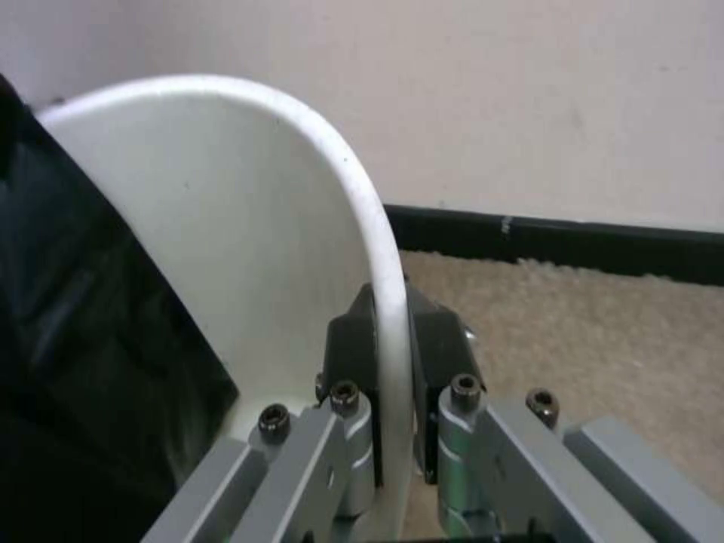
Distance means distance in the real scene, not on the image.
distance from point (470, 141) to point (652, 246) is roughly 0.219 m
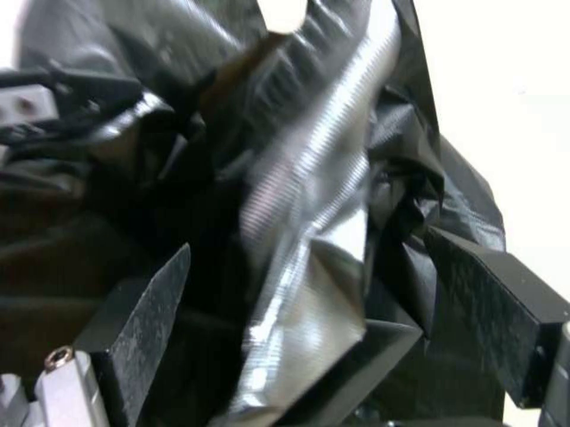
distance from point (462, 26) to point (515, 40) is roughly 0.037 m
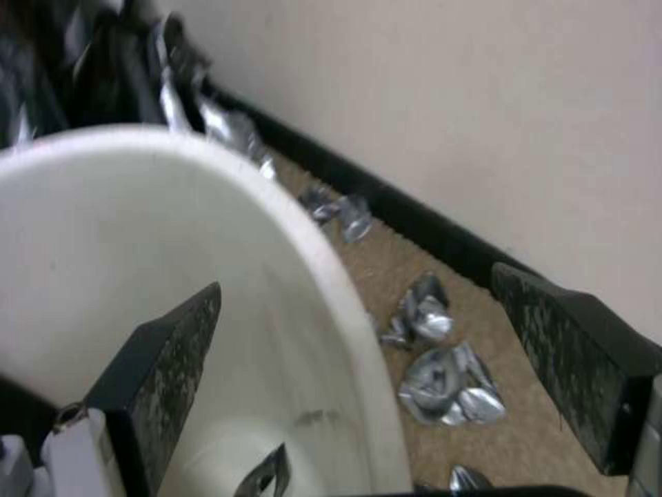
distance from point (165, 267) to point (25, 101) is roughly 0.250 m
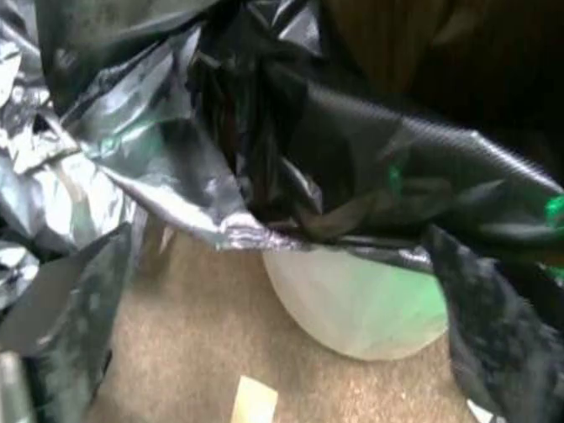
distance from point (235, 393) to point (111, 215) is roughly 0.157 m
